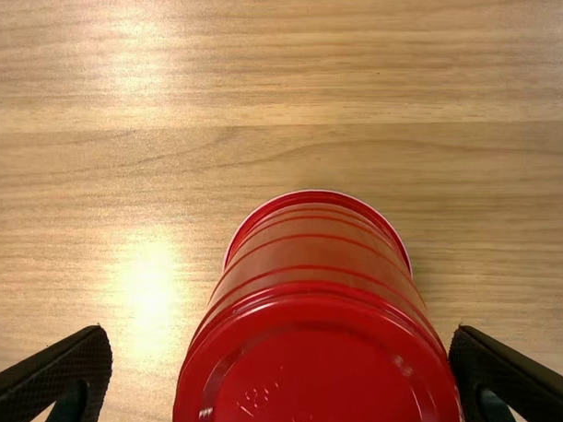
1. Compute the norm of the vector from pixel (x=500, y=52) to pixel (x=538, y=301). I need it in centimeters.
12.3 centimeters.
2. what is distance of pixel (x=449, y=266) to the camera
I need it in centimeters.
17.9 centimeters.
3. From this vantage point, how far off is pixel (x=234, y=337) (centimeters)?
7.5 centimeters.
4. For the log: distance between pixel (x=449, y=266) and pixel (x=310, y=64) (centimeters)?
12.2 centimeters.
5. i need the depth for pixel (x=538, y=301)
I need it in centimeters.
17.7 centimeters.
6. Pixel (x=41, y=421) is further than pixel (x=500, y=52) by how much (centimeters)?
4.2 centimeters.
